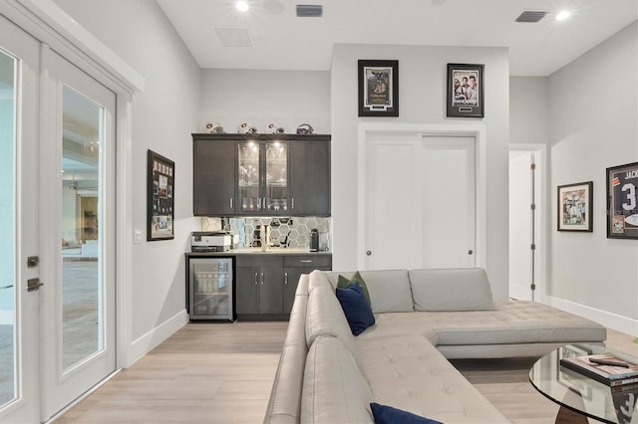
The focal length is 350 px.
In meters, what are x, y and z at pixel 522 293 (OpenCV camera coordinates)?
(3.31, 1.32, 5.70)

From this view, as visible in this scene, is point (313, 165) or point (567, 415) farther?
point (313, 165)

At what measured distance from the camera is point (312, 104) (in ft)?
17.0

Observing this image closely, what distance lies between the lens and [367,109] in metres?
4.33

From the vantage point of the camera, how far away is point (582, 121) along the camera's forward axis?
4.72 meters

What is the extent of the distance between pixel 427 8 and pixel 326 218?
2.86 meters

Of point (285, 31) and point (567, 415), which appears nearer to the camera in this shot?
point (567, 415)

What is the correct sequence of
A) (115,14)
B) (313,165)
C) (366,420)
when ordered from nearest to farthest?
(366,420) < (115,14) < (313,165)

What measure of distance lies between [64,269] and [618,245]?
5610 millimetres

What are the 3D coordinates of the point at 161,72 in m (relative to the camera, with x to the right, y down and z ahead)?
(-1.68, -1.50, 3.77)

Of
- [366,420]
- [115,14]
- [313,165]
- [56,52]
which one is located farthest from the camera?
[313,165]

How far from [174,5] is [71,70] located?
63.0 inches

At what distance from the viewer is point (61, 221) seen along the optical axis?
2418 mm

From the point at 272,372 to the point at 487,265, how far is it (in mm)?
2938

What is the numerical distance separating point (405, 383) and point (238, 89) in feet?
15.0

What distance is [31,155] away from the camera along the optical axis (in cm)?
216

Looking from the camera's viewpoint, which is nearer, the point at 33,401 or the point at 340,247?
the point at 33,401

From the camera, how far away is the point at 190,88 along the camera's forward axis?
15.4 ft

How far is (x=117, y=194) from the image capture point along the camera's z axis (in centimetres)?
305

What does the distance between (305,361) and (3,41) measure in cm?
235

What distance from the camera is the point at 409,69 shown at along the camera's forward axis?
440 cm

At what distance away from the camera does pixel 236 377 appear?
2.93 meters

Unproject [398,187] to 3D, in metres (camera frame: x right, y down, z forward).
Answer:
(1.00, -0.31, 4.42)
